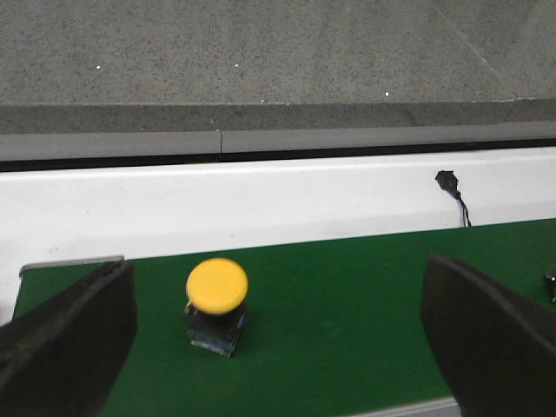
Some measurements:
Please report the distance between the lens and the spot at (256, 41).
58.4 centimeters or so.
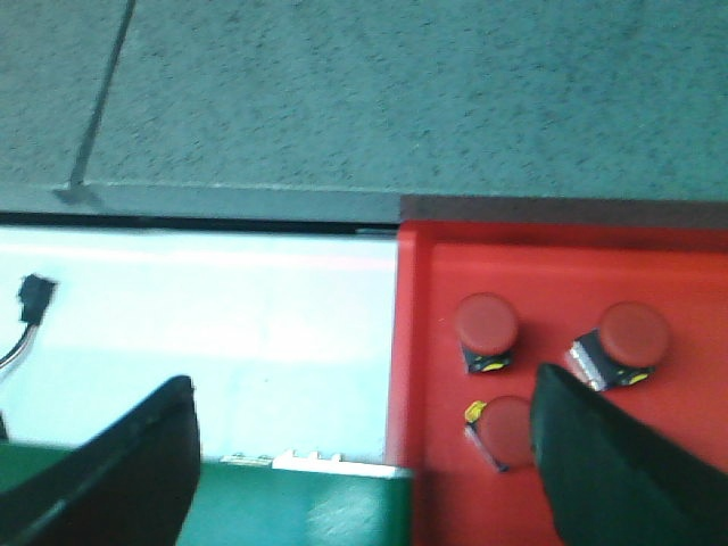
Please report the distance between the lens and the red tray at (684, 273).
39.1 centimeters or so.
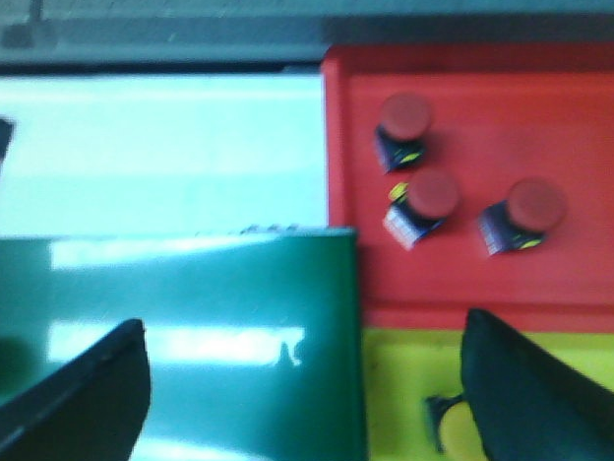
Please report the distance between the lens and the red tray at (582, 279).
37.9 centimeters or so.
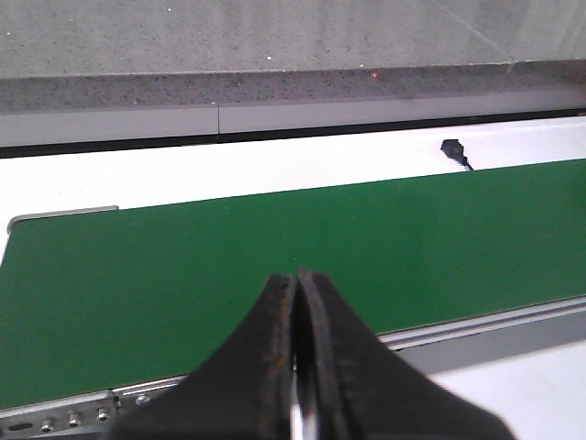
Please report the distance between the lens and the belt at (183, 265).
33.2 centimeters or so.
